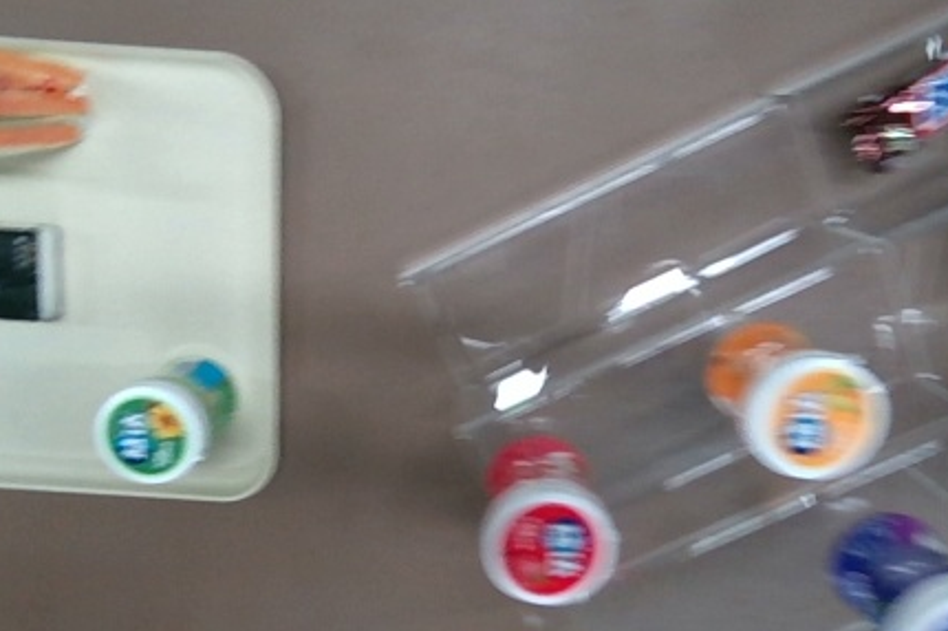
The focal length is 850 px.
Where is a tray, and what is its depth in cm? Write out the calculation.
Location: (199, 212)
Edges: (16, 487), (42, 40)
Size in the image = √((42 - 16)² + (487 - 40)²) = 448 px
True size ≈ 27.2 cm
Distance = focal length × true size / size in the image = 850 × 27.2 / 448 = 51.6 cm
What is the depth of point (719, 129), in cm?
48.7
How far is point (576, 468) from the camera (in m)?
0.416
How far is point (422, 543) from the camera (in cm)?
55.2
